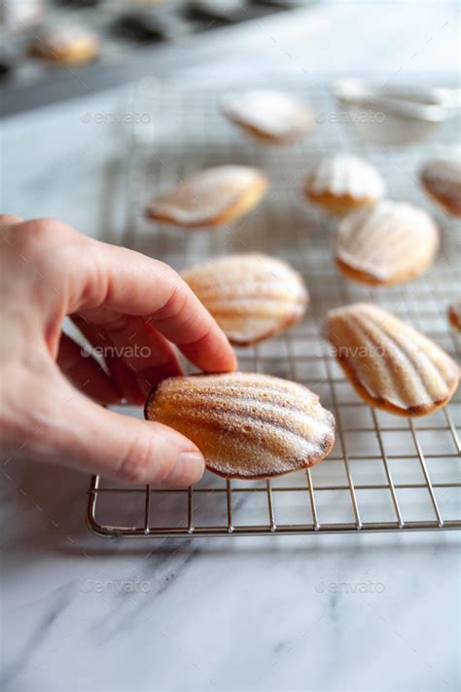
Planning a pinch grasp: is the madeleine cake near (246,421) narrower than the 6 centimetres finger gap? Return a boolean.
true
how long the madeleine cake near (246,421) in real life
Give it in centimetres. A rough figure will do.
approx. 7 centimetres
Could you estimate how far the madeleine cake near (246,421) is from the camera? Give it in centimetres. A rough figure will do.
approx. 35 centimetres
